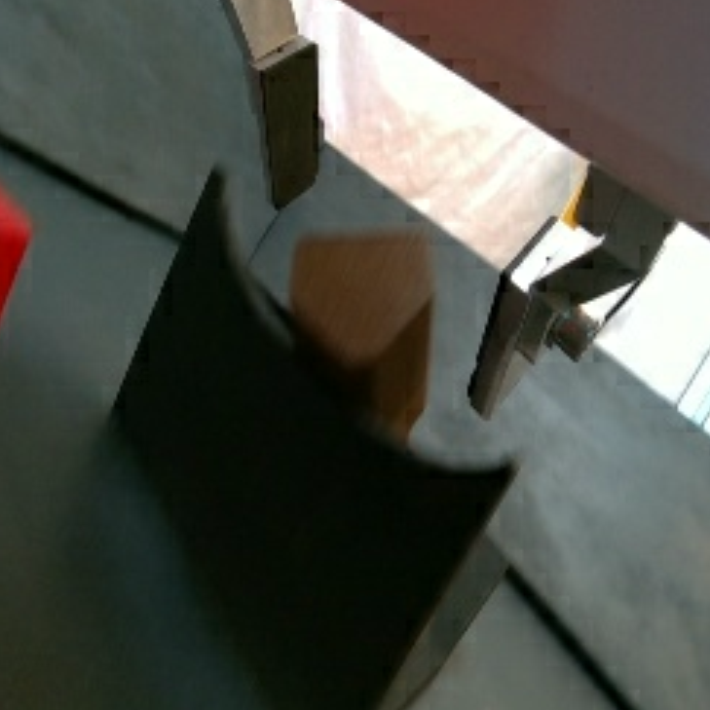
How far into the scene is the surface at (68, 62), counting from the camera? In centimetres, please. 31.8 centimetres
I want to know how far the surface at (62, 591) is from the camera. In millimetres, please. 101 millimetres
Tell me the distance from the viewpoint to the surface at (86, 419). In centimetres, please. 14.9 centimetres
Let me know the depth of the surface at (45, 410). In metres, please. 0.140 metres
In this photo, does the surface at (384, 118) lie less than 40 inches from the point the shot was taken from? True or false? true
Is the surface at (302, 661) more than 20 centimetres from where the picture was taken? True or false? false
